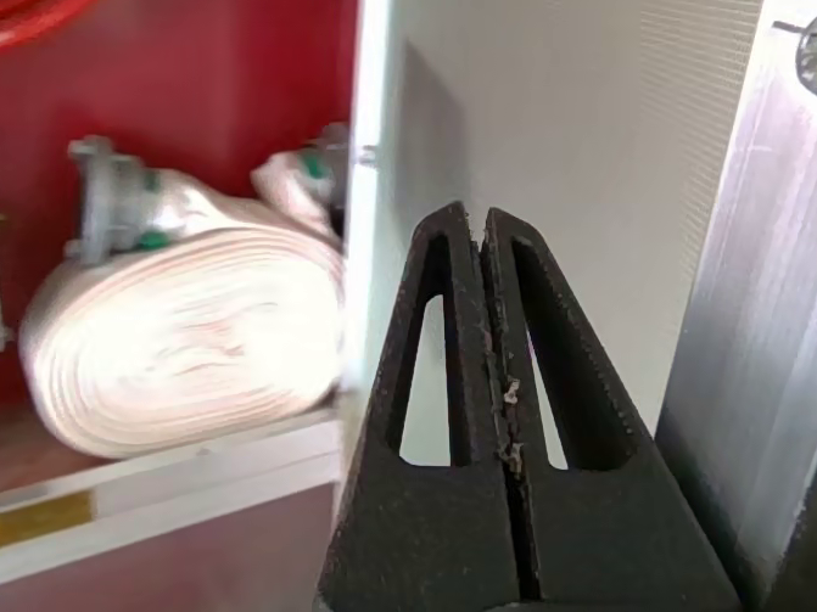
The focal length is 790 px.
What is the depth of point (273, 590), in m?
0.794
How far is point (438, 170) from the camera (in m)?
0.608
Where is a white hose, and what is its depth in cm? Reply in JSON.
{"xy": [182, 338], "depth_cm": 67.9}
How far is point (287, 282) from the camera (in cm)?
71.0
